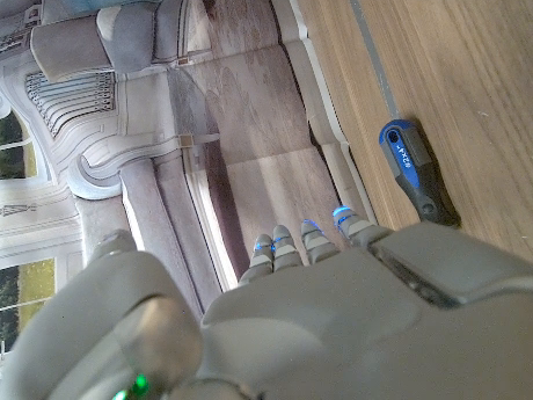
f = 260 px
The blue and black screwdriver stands 3.2 cm high.
